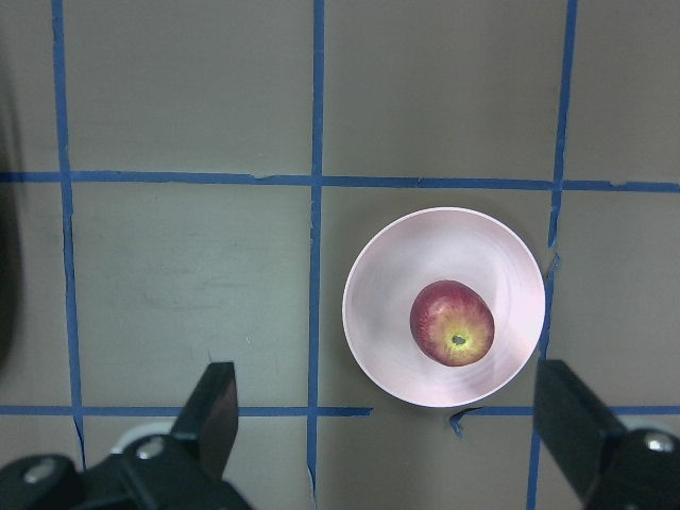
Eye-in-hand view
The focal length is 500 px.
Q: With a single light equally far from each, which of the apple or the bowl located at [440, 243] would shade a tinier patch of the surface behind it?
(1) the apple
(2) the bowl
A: 1
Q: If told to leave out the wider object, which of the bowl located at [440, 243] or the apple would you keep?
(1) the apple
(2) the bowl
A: 1
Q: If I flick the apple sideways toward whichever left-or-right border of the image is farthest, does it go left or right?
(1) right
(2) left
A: 2
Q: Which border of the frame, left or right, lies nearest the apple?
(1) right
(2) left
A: 1
